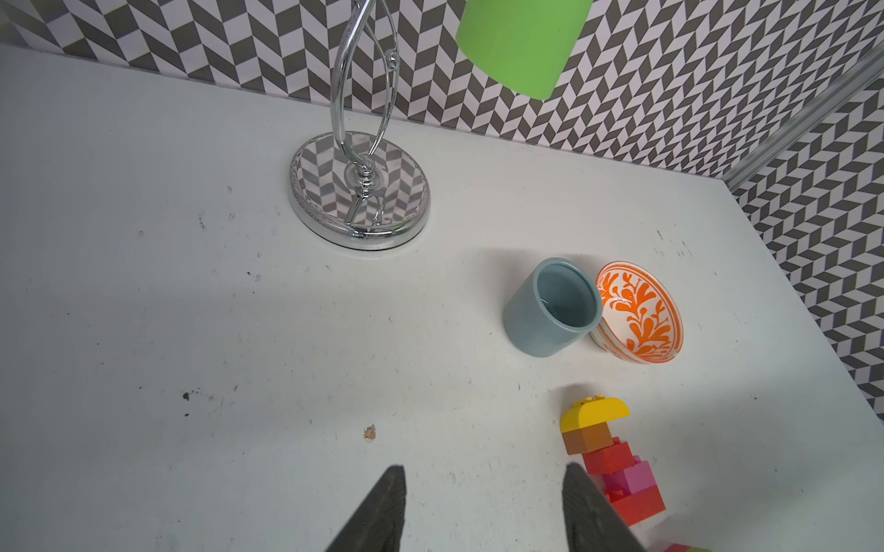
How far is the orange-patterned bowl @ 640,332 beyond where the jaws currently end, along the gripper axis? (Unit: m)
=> 0.26 metres
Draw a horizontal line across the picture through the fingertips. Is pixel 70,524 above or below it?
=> below
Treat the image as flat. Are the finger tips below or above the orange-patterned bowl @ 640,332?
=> below
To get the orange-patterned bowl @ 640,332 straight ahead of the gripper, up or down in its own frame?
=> down
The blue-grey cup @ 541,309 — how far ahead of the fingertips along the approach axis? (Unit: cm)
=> 18 centimetres
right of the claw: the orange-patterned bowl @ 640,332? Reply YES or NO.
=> YES
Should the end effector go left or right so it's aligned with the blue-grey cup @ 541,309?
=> right
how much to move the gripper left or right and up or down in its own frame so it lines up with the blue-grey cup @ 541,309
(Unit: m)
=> right 0.06 metres and down 0.05 metres
